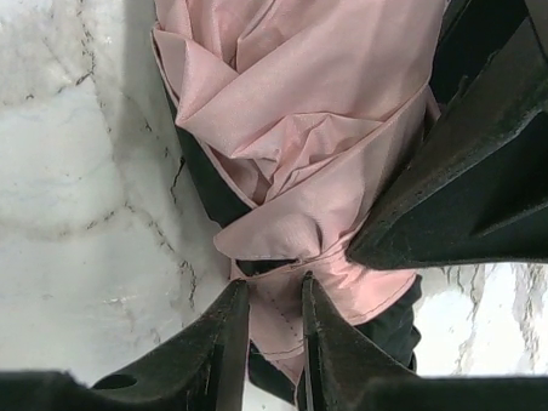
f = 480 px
Is pixel <479, 126> out past 6 centimeters from the camera? (yes/no) yes
what's the gap in depth from pixel <532, 26> to pixel <21, 61>
Use cm. 5.5 centimeters
please estimate depth for pixel <310, 283>
Use cm. 13.7 centimeters
Depth of pixel <69, 360> from the viewer, in cm? 16.2 centimeters
What is the depth value of pixel <349, 194>, in cm? 12.6 centimeters
Depth of pixel <203, 272> from the viewer, in cm? 17.4 centimeters
